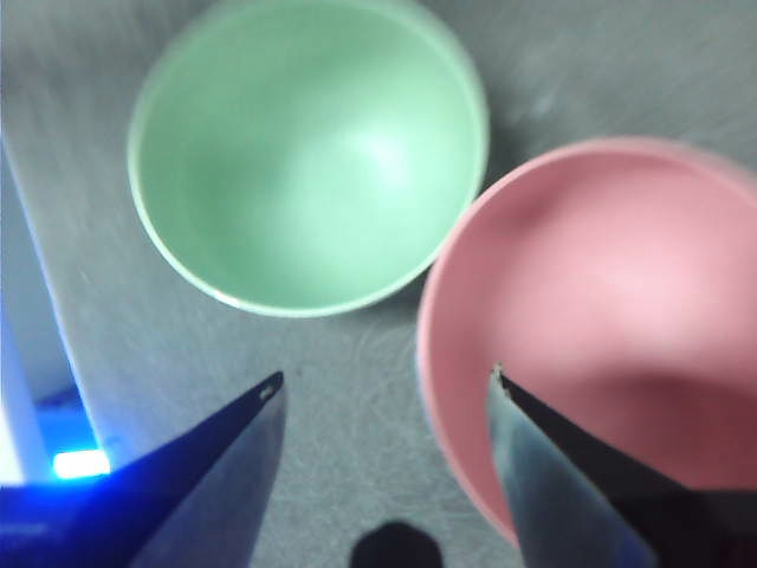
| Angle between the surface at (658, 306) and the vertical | 42 deg |
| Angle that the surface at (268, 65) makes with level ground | 70 deg |
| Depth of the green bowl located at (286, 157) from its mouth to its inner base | 2.4 in |
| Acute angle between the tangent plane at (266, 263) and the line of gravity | 33 deg |
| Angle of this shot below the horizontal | 78 deg |
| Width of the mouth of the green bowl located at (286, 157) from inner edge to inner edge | 5.6 in |
